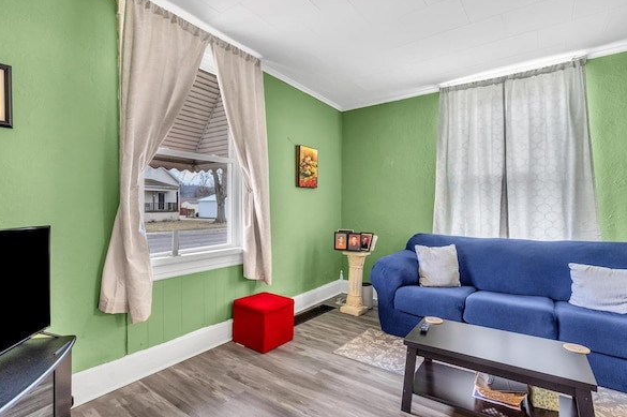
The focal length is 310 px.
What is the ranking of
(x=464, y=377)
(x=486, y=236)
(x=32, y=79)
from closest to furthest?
(x=32, y=79) → (x=464, y=377) → (x=486, y=236)

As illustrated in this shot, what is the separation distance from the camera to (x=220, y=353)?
259 centimetres

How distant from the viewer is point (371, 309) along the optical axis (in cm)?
383

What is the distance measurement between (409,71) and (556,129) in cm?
154

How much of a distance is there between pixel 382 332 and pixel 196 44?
3039mm

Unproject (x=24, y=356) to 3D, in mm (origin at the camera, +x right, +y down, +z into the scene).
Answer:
(-1299, 664, 1349)

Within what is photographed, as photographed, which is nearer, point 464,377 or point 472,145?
point 464,377

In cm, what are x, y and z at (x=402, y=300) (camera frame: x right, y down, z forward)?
(83, 86, 294)

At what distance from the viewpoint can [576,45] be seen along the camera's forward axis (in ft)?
9.65

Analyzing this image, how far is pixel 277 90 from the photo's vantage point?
11.4 ft

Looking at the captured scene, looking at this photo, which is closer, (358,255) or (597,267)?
(597,267)

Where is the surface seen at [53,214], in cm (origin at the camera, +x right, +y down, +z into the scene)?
(-153, 4, 180)

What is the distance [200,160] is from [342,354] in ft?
6.82

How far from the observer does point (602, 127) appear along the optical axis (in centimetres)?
305

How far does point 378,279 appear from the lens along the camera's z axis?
3.12 meters

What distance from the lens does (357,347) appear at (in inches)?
109

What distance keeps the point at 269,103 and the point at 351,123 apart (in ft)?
5.15

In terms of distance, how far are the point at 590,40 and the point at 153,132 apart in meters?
3.70

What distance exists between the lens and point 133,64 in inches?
82.0

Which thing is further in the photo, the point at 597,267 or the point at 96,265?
the point at 597,267

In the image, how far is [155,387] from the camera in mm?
2074

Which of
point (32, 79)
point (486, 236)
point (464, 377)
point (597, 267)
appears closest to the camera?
point (32, 79)

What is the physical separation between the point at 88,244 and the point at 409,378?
2.18 metres
